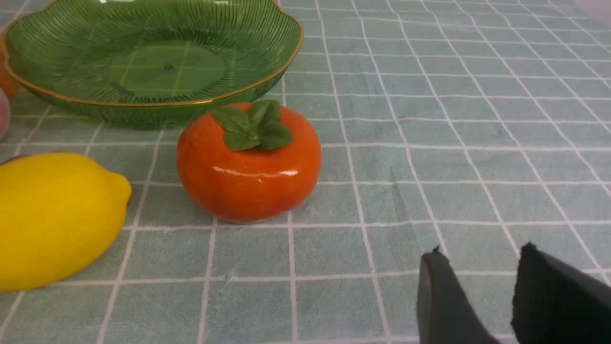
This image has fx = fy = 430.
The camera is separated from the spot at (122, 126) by 0.338 meters.
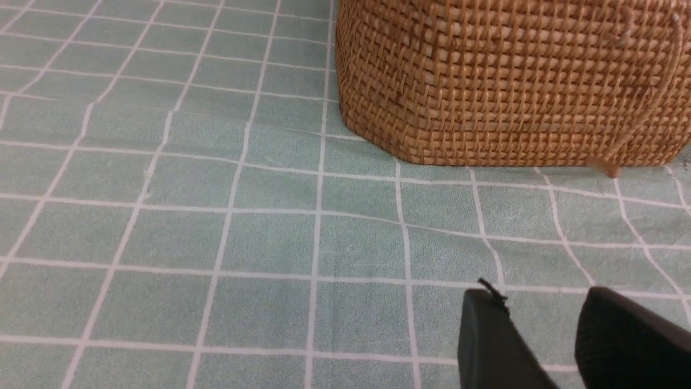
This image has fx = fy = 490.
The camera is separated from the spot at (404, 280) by 0.240 meters.
